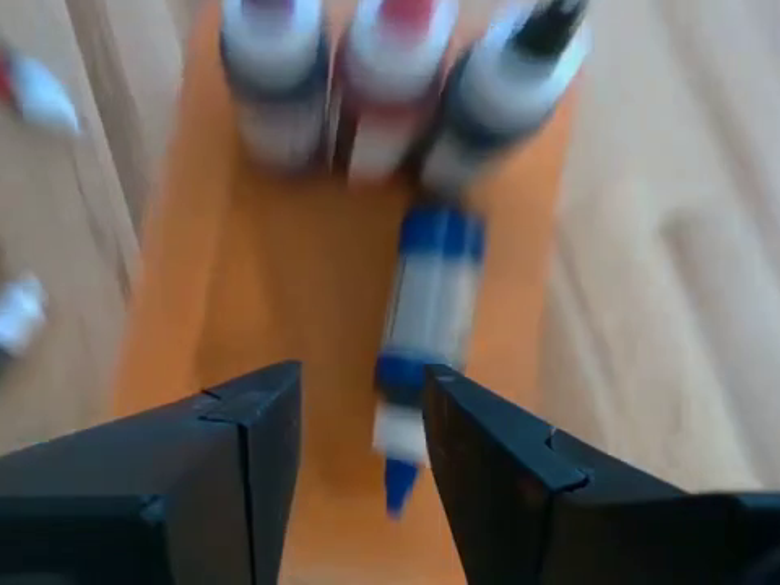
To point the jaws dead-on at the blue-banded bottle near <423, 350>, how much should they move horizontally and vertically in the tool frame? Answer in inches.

right 1.0; down 1.2

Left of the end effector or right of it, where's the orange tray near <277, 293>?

left

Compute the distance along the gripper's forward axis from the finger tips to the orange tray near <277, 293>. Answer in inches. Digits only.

4.6

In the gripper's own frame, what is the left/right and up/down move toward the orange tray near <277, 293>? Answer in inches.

left 1.2; down 1.0

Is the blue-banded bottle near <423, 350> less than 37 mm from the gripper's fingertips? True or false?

False

